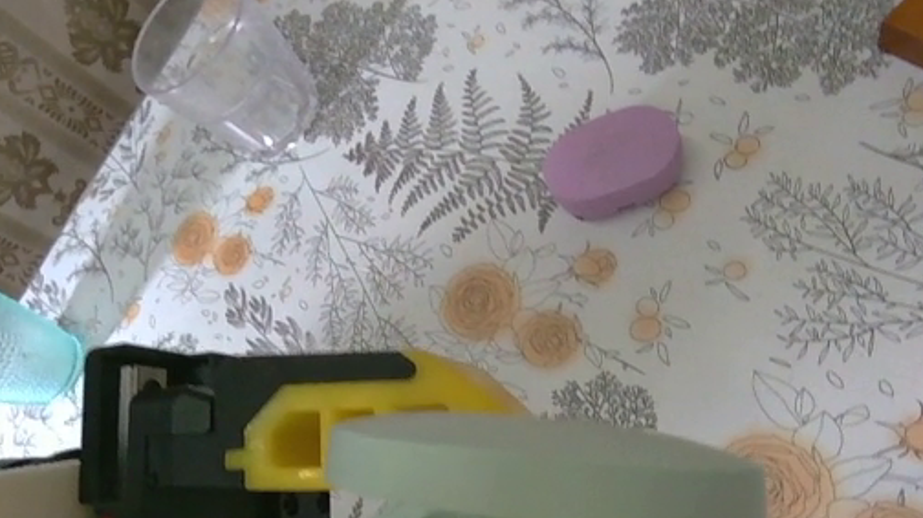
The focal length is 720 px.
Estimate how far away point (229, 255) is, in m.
0.458
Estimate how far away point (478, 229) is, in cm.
36.8
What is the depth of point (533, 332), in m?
0.334
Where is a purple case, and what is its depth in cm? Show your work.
Location: (619, 158)
Endpoints: (597, 119), (632, 206)
Apparent size = √((632 − 597)² + (206 − 119)²) = 94 px
Actual size ≈ 4.3 cm
Depth = focal length × actual size / apparent size = 720 × 4.3 / 94 = 32.9 cm
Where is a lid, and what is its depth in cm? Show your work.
Location: (546, 471)
Endpoints: (329, 452), (763, 492)
Apparent size = √((763 − 329)² + (492 − 452)²) = 436 px
Actual size ≈ 5.2 cm
Depth = focal length × actual size / apparent size = 720 × 5.2 / 436 = 8.6 cm
